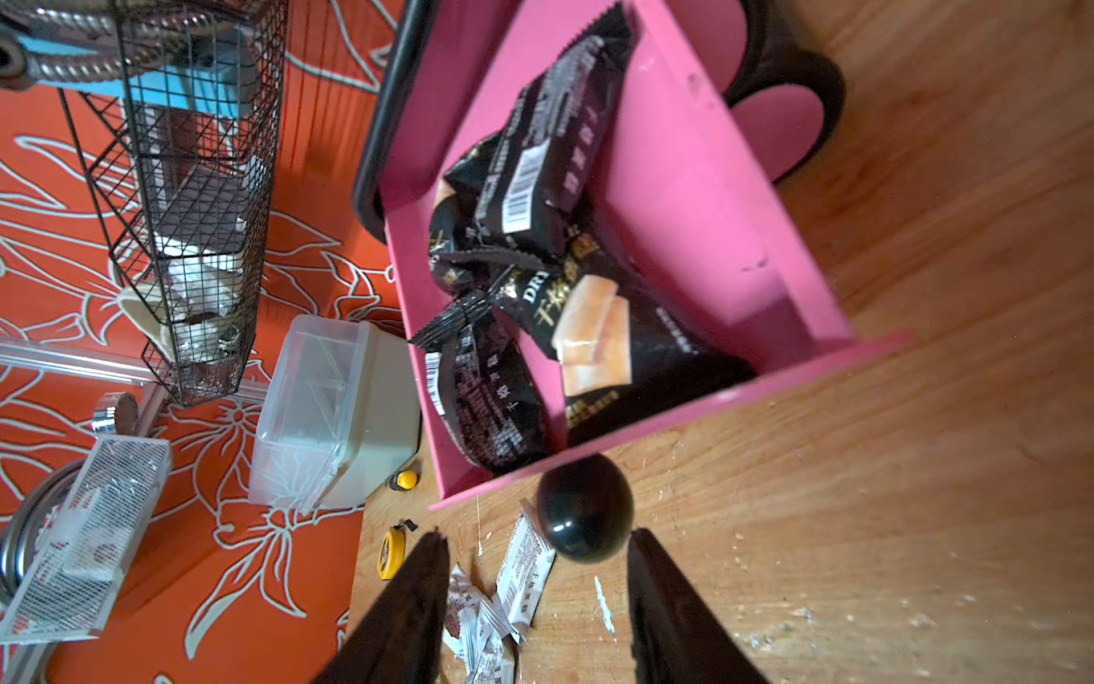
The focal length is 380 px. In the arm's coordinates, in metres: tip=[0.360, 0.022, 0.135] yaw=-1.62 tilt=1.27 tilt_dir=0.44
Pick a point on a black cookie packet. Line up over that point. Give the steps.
Black cookie packet: pixel (484, 395)
Spot straight below the gripper: (608, 555)
Offset right in the picture ≈ -0.044 m
Offset up in the picture ≈ 0.055 m
Picture right, in the arm's axes = (cos(yaw), sin(yaw)) = (cos(-1.62), sin(-1.62)) = (-0.049, -0.999)
Picture up, in the arm's axes = (-sin(yaw), cos(yaw)) = (0.999, -0.049)
Move = offset right * picture right + offset up * picture up = -0.044 * (-0.049, -0.999) + 0.055 * (0.999, -0.049) = (0.057, 0.041) m
New position = tip + move = (0.360, 0.022) + (0.057, 0.041) = (0.417, 0.063) m
Length of the move = sqrt(0.057^2 + 0.041^2) = 0.070 m
Lined up before the move (within 0.02 m)? 0.070 >= 0.02, so no
